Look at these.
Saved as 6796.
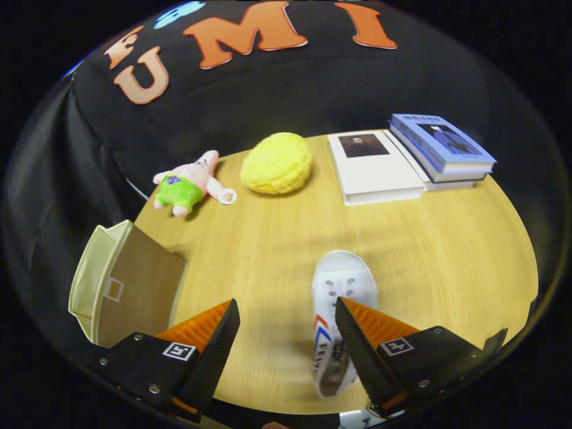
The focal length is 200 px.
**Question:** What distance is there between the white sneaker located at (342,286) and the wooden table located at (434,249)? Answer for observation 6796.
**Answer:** roughly 17.9 cm

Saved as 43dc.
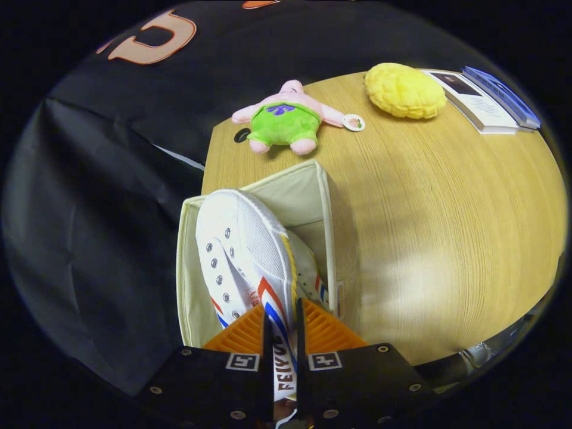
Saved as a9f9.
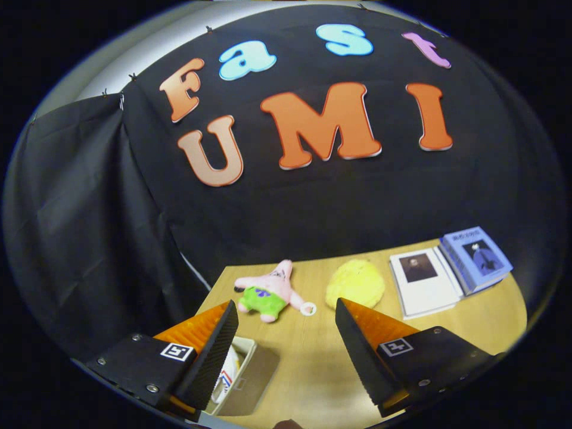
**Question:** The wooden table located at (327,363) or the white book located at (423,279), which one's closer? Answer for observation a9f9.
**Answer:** the wooden table

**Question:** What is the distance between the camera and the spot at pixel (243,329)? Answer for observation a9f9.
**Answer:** roughly 50.4 cm

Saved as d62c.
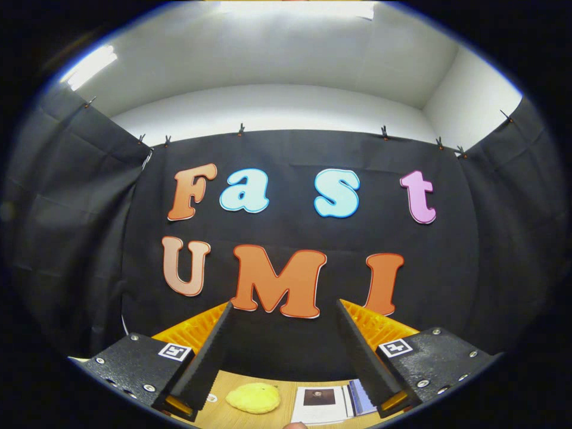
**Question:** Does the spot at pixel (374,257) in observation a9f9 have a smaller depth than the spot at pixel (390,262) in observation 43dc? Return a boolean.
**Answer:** false

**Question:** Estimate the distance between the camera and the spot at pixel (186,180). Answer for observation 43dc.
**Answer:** roughly 91.4 cm

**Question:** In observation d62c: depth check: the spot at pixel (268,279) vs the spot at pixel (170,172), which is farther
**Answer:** the spot at pixel (170,172)

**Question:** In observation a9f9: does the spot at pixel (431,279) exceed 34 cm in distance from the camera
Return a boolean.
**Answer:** true

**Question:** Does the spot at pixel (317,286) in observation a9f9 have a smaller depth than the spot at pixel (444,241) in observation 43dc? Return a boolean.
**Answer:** false

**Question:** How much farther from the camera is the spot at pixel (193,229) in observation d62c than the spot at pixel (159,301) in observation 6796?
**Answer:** 62.6 cm

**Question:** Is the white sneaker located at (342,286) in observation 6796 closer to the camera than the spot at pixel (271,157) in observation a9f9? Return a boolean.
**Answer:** true

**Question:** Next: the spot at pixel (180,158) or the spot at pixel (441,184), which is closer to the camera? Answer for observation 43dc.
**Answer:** the spot at pixel (441,184)

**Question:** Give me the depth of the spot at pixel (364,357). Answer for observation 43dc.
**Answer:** roughly 5.7 cm

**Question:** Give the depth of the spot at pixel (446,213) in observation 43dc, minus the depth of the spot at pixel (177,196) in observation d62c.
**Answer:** -76.0 cm

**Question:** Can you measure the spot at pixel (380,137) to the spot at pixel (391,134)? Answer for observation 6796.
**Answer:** roughly 4.3 cm

